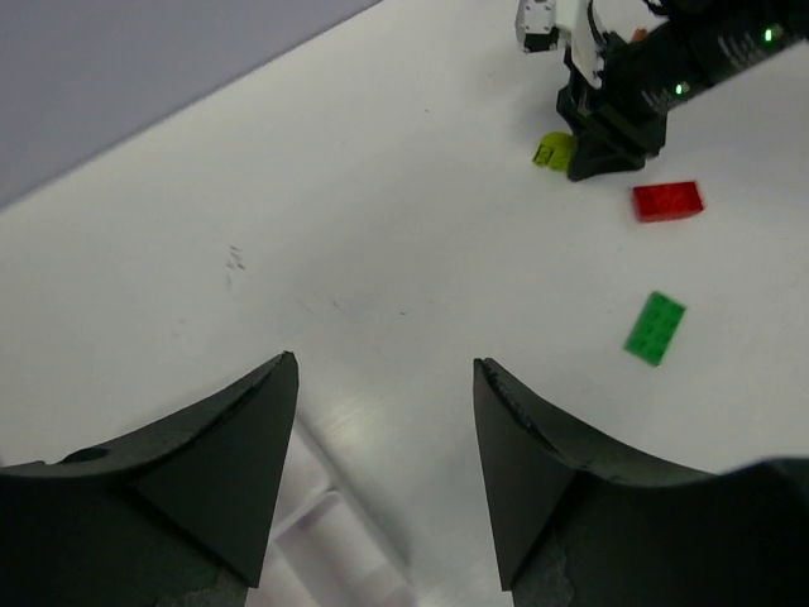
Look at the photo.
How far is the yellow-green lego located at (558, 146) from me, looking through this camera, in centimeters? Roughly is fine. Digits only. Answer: 48
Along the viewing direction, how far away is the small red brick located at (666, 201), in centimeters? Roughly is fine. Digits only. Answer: 47
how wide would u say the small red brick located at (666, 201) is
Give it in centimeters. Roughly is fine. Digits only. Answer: 3
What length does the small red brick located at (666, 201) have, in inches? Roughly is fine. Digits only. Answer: 3
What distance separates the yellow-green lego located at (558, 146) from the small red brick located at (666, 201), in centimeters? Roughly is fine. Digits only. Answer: 12
